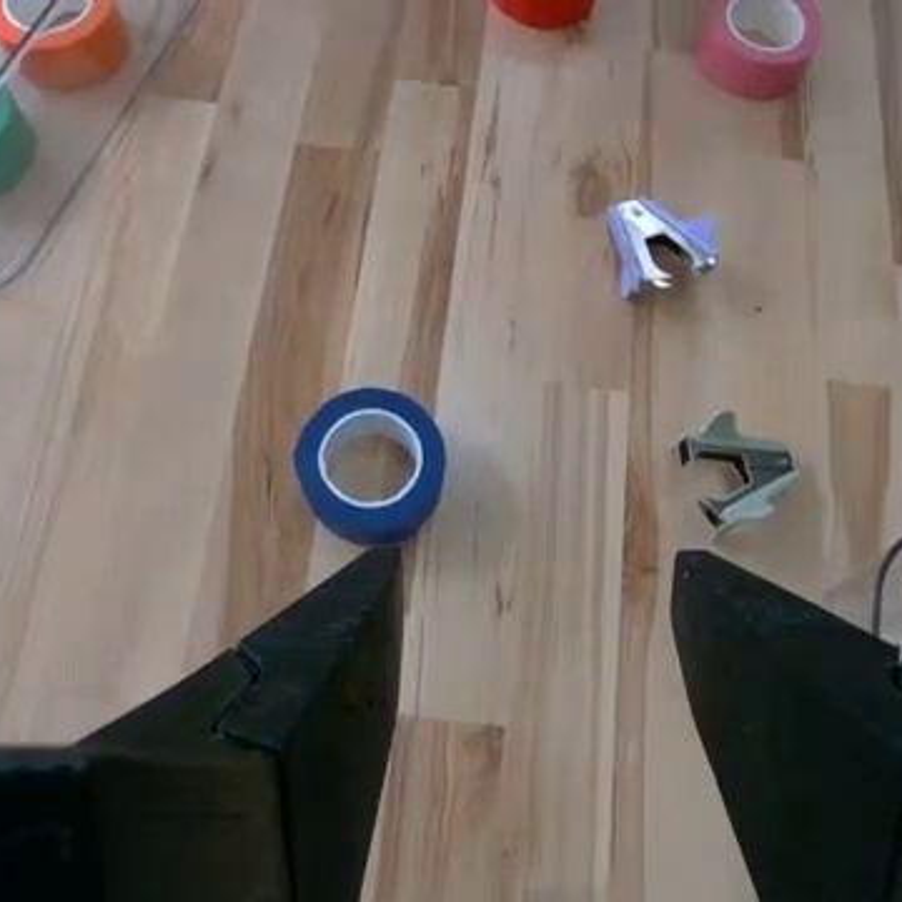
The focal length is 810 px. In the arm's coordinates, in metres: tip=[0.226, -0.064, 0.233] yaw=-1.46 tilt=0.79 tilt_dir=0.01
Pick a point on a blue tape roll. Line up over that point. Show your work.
Blue tape roll: pixel (367, 469)
Going straight down, the gripper lands at: (436, 755)
Offset right in the picture ≈ -0.032 m
Offset up in the picture ≈ 0.116 m
Picture right, in the arm's axes = (cos(yaw), sin(yaw)) = (cos(-1.46), sin(-1.46)) = (0.111, -0.994)
Picture up, in the arm's axes = (-sin(yaw), cos(yaw)) = (0.994, 0.111)
Move = offset right · picture right + offset up · picture up = -0.032 · (0.111, -0.994) + 0.116 · (0.994, 0.111) = (0.112, 0.045) m
Goal = tip + move = (0.226, -0.064) + (0.112, 0.045) = (0.338, -0.019) m
Length of the move = √(0.112² + 0.045²) = 0.121 m
Lined up already (within 0.02 m)? 0.121 ≥ 0.02, so no
